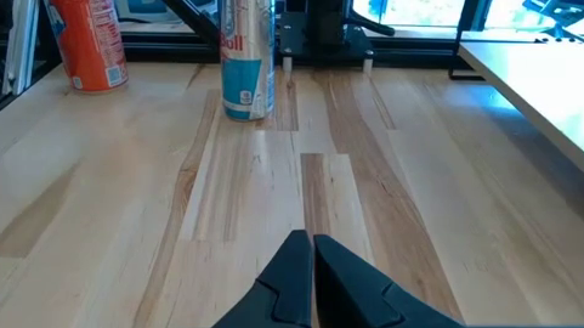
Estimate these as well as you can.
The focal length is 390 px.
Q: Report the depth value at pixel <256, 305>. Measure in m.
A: approx. 0.063 m
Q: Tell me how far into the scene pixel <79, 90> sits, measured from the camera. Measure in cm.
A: approx. 45.5 cm
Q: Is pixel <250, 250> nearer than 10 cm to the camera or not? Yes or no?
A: no
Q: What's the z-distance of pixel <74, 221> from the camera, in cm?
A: approx. 27.5 cm
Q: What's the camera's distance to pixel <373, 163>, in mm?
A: approx. 353 mm
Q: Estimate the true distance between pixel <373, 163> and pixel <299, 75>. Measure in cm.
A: approx. 20.6 cm
